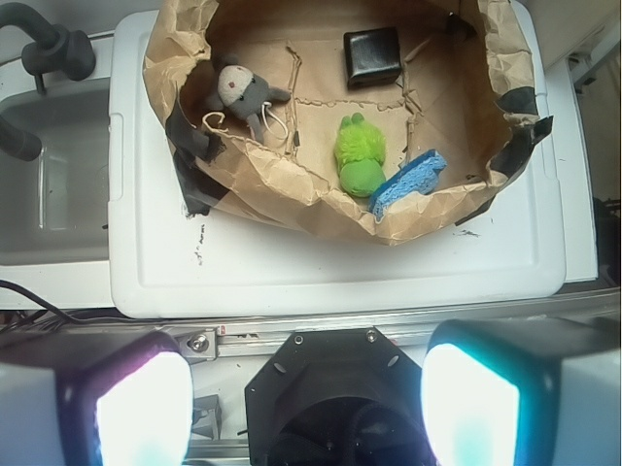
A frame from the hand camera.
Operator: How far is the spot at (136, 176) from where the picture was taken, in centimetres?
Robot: 28.9 cm
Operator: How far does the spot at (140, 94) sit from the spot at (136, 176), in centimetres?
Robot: 7.9 cm
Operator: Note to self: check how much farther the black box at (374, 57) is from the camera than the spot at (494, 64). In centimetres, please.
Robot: 8.0 cm
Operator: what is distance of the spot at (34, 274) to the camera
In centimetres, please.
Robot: 29.5 cm
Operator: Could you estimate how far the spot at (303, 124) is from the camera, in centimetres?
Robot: 28.9 cm
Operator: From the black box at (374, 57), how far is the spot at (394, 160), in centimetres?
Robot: 9.0 cm
